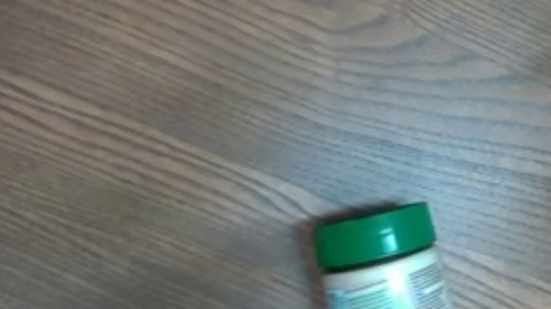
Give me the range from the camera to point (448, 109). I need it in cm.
39.2
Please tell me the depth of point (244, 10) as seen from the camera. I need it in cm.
39.5
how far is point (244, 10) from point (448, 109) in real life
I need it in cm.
14.1
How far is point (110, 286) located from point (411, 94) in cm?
21.2
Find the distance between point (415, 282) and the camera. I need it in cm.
31.9
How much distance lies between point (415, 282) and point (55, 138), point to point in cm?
22.0
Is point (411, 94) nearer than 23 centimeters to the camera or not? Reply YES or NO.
NO
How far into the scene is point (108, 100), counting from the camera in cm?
38.9
